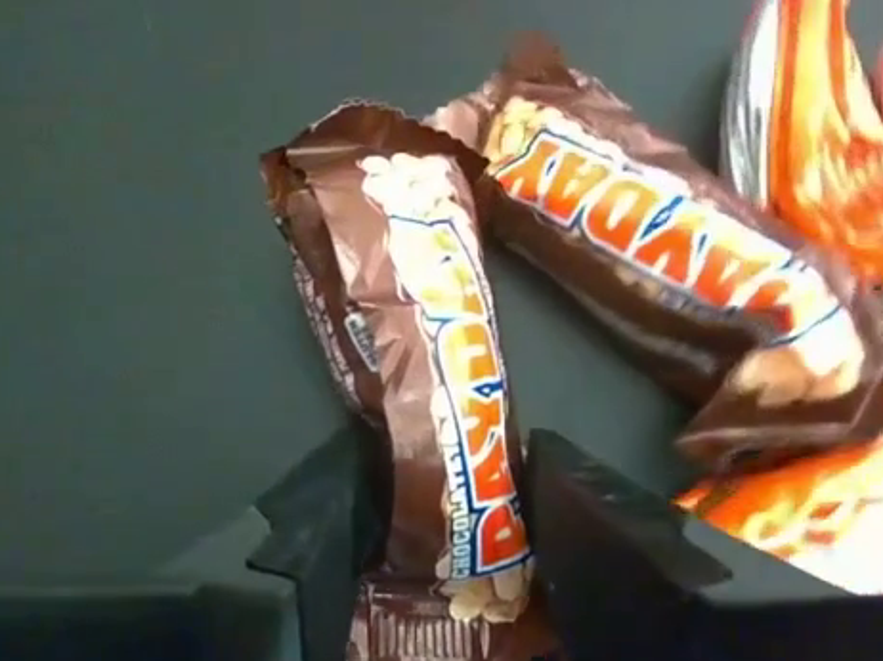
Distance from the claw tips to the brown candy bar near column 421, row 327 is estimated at 3 cm.
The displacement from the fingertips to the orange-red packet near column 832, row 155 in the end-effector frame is 6 cm to the right, 5 cm up and 1 cm forward.
